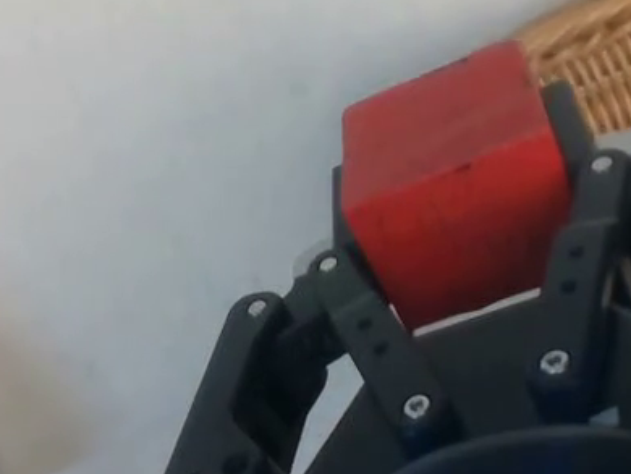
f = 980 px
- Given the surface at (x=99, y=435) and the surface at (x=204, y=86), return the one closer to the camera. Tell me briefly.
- That's the surface at (x=204, y=86).
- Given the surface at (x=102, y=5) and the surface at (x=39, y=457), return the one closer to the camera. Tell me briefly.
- That's the surface at (x=102, y=5).
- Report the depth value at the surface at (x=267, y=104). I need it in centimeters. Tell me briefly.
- It's roughly 42.2 cm from the lens.
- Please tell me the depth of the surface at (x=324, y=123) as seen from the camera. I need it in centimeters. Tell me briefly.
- 42.8 cm.
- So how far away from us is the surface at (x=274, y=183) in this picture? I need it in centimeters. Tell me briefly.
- The camera is 44.3 cm from the surface at (x=274, y=183).
